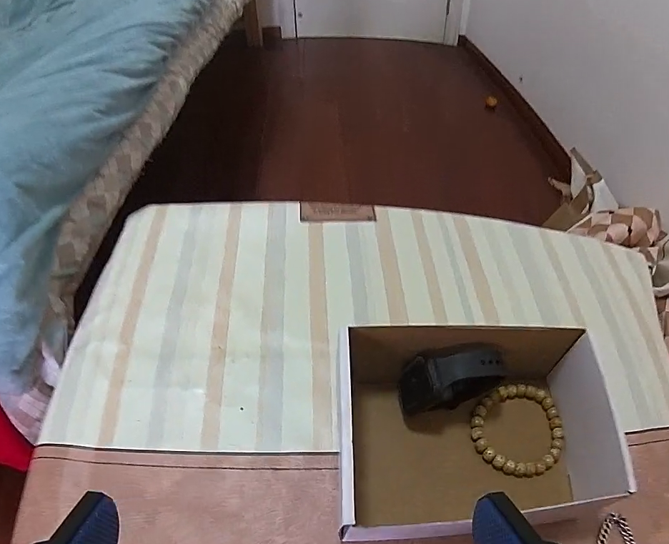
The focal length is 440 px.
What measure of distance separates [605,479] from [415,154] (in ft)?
4.042

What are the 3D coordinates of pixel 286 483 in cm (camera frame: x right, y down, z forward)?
(-3.0, 13.8, 26.3)

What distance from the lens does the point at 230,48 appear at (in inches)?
80.52

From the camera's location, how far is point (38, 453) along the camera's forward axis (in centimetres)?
26.1

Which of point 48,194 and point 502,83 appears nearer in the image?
point 48,194

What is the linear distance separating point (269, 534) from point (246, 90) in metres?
1.708

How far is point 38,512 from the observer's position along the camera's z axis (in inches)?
9.02

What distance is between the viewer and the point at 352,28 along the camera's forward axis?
2.113 m

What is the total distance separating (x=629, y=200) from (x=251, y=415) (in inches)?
45.06

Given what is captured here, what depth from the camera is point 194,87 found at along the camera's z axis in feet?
5.579

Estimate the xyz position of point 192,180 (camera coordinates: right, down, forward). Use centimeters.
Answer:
(-40.4, -28.1, 122.6)

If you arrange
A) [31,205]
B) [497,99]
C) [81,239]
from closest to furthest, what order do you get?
1. [31,205]
2. [81,239]
3. [497,99]

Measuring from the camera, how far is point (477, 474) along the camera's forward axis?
268 millimetres

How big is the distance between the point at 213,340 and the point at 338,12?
87.88 inches

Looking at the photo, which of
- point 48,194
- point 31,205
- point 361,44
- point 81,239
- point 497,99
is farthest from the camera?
point 361,44

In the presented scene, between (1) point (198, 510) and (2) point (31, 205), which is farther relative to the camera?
(2) point (31, 205)

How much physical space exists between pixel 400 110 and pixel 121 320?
56.29 inches

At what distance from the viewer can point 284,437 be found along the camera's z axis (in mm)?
286

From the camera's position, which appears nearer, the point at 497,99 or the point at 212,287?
the point at 212,287

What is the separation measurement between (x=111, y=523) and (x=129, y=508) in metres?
0.202

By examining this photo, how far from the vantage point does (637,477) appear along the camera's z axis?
265 mm

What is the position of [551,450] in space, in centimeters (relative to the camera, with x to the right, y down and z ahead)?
(16.3, 12.1, 27.5)

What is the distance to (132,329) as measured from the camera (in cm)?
34.2
